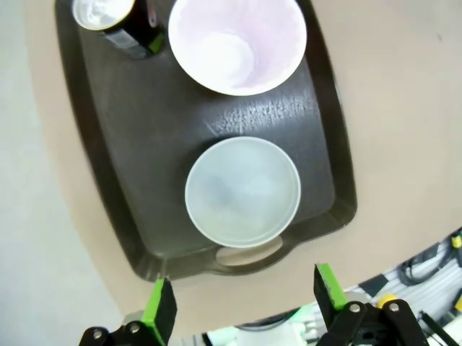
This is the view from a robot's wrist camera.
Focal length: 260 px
- the bowl width: 0.113 meters
